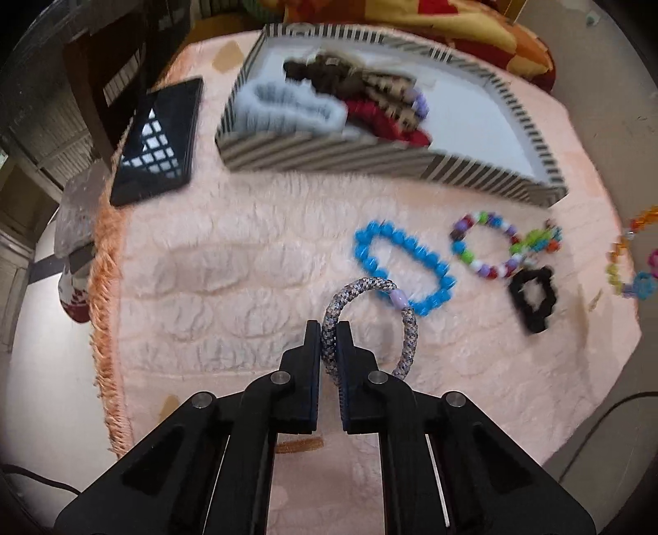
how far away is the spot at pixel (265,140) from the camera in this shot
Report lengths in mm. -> ~137 millimeters
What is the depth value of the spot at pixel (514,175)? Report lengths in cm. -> ~15.3 centimeters
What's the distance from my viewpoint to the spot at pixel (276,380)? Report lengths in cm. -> ~7.6 centimeters
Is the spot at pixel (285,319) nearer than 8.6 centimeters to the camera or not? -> no
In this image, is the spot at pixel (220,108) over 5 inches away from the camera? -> yes
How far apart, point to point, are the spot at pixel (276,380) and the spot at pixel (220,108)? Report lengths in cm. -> ~23.0 centimeters
